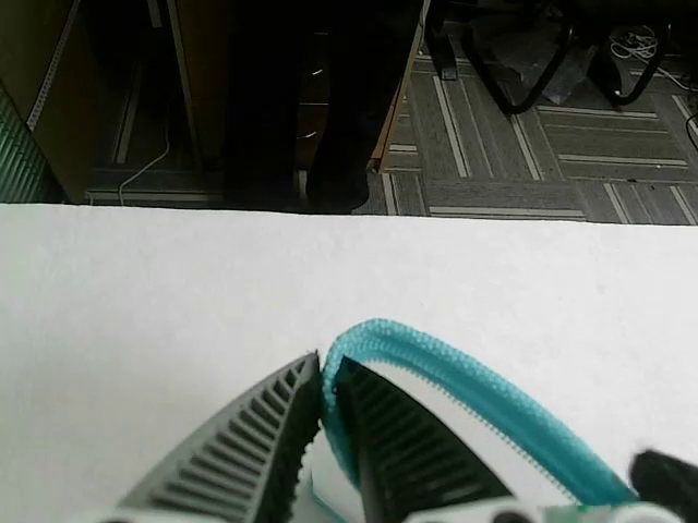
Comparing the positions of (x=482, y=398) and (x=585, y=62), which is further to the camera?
(x=585, y=62)

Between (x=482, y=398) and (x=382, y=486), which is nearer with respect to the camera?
(x=382, y=486)

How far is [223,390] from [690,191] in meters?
1.796

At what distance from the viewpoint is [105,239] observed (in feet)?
1.060

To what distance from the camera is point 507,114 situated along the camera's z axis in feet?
5.436

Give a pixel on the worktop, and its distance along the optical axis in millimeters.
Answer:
[165, 295], 312 millimeters

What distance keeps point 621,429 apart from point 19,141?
1.095 meters

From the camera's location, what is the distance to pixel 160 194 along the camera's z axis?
51.12 inches

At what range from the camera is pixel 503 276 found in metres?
0.354

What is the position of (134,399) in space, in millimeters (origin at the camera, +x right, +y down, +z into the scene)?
(-122, 80, 281)

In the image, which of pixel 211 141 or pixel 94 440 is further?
pixel 211 141

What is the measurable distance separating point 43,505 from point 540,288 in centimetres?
32.9

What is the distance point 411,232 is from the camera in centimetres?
35.9

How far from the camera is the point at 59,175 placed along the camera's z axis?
1.137 m

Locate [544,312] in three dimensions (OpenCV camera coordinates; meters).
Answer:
(0.137, 0.038, 0.346)

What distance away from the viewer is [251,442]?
0.101 metres

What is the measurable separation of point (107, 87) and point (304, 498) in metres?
1.469

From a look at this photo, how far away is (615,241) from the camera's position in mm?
383

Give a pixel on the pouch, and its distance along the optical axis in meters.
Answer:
[457,385], 0.139 meters
